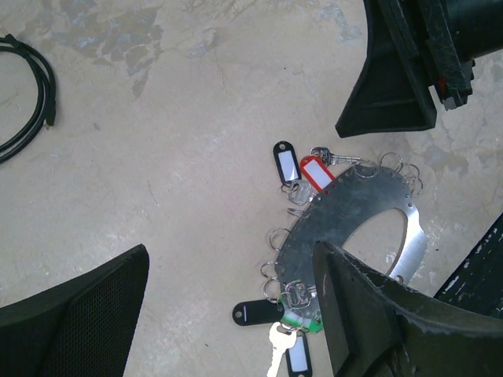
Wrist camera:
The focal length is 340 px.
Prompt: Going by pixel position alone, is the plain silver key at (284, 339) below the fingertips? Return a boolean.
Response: true

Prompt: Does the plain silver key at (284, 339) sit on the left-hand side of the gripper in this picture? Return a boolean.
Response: false

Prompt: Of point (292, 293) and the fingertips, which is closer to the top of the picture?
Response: the fingertips

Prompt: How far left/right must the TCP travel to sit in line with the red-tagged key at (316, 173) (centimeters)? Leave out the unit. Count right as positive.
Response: +7.3

